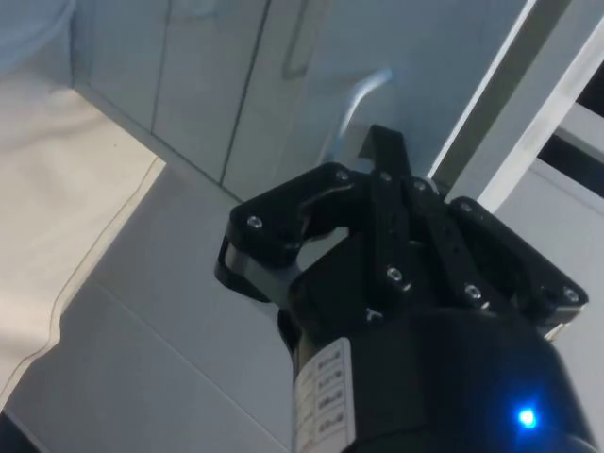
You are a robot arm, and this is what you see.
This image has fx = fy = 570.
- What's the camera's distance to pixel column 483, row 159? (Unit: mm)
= 309
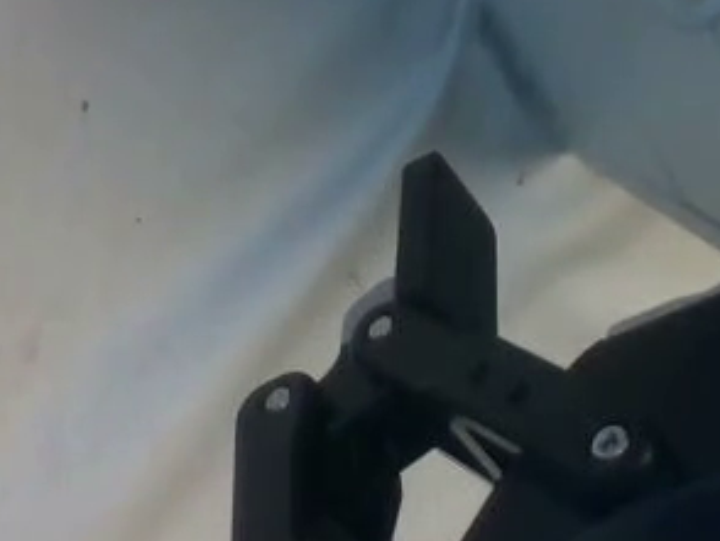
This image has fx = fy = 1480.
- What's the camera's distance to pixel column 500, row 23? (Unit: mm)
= 535
